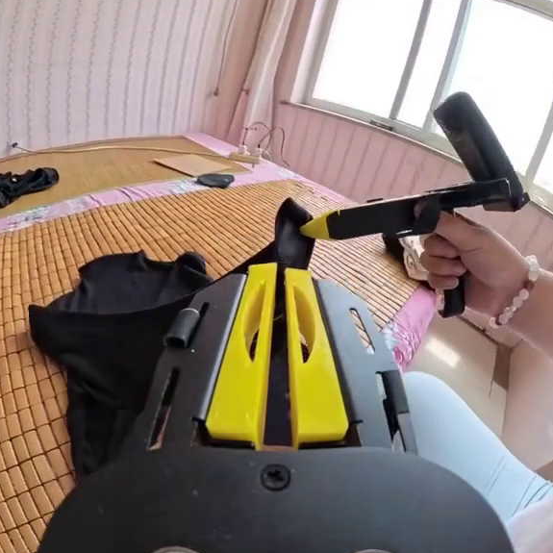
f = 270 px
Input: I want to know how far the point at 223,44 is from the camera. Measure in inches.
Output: The point at 223,44 has a depth from the camera of 69.3 in.
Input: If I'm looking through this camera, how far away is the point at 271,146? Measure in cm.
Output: The point at 271,146 appears at a camera distance of 241.4 cm.
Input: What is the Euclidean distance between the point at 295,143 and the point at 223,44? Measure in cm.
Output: The straight-line distance between the point at 295,143 and the point at 223,44 is 111.3 cm.
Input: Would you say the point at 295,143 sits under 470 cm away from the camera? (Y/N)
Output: Y
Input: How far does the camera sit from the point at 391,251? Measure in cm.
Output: The depth of the point at 391,251 is 103.7 cm.
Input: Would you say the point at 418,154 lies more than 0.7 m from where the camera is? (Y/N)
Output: Y
